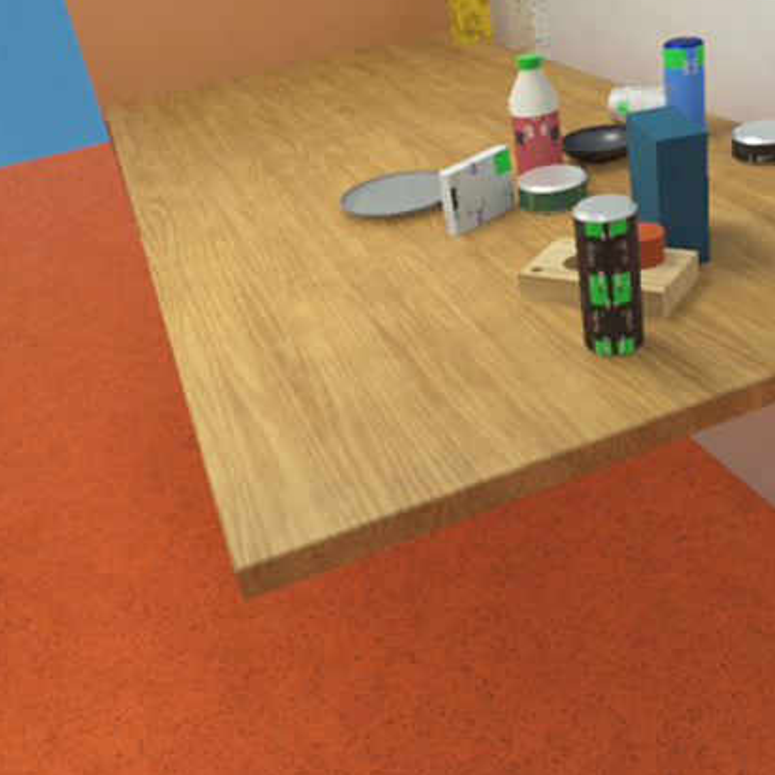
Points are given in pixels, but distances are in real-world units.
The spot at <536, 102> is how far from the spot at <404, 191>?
22.4 cm
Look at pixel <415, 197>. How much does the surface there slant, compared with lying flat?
3 deg
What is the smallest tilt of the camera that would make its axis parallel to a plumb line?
59 deg
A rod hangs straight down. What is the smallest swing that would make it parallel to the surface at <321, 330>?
90 deg
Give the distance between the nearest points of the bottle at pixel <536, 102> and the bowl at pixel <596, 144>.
2.0 cm
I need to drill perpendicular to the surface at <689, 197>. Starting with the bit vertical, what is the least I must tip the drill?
90 deg
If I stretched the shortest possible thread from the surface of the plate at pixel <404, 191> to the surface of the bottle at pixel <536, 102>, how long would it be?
7.9 cm
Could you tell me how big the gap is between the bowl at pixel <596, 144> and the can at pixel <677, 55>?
4.4 cm
